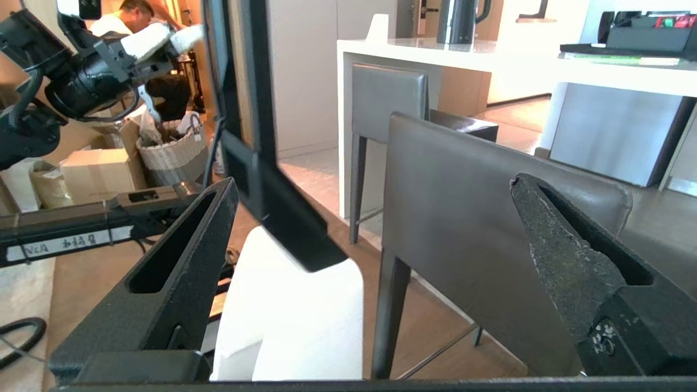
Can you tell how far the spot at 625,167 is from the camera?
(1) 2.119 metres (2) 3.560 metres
1
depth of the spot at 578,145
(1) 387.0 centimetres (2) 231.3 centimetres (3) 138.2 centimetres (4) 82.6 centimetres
2
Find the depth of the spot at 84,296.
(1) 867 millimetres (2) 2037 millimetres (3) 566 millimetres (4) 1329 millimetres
4
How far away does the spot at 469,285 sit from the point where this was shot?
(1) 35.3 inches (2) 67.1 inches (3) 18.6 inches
3
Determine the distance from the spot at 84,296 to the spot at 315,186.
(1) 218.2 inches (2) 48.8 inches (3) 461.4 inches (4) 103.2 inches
2
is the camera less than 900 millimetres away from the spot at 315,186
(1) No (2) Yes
1
